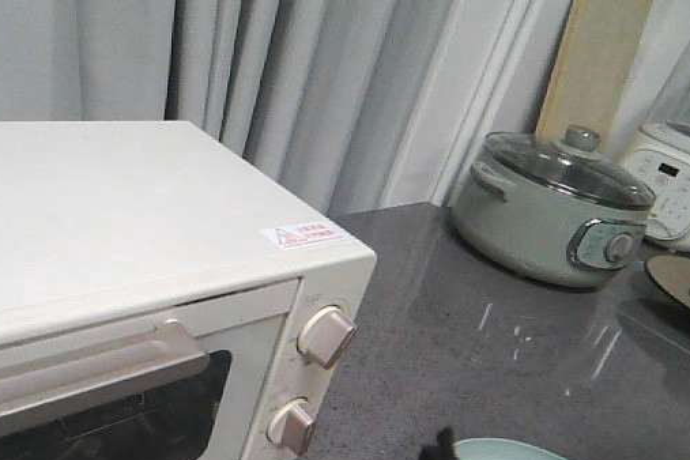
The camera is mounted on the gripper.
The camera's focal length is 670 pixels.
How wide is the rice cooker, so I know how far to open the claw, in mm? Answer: 239
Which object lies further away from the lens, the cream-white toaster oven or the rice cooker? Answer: rice cooker
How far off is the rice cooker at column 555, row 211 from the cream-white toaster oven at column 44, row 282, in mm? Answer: 734
